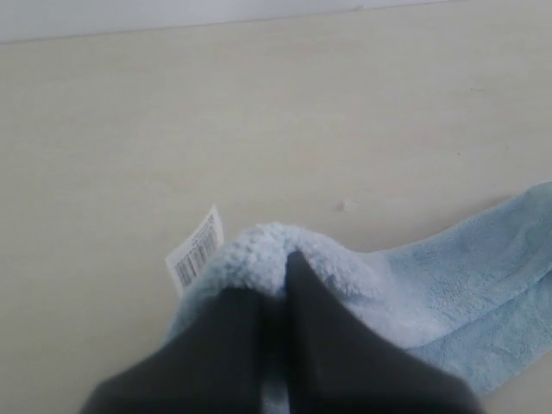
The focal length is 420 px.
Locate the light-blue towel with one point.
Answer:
(448,294)

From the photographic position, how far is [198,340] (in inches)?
2.82

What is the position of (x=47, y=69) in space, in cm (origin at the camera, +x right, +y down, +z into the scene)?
(-33.1, -17.3, 62.7)

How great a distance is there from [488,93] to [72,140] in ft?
1.934

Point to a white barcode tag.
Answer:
(196,250)

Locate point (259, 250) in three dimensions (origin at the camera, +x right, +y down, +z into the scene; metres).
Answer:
(-0.004, 0.016, 0.111)

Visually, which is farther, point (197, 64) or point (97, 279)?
point (197, 64)

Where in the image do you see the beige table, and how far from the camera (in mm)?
[260,113], 591 mm

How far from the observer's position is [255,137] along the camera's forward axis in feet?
1.854

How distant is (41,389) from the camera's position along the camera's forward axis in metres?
0.382

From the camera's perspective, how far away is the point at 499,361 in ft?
1.254

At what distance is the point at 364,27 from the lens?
71.7cm

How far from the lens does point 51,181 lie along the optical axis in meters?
0.514

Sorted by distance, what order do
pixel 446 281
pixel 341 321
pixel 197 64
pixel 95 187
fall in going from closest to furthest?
1. pixel 341 321
2. pixel 446 281
3. pixel 95 187
4. pixel 197 64

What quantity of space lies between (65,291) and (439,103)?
0.538 meters

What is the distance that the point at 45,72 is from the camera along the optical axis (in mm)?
623

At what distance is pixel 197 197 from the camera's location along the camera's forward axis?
1.660ft

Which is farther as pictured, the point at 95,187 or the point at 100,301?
the point at 95,187

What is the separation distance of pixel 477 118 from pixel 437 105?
0.185 feet

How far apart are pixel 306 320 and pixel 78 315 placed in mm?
409
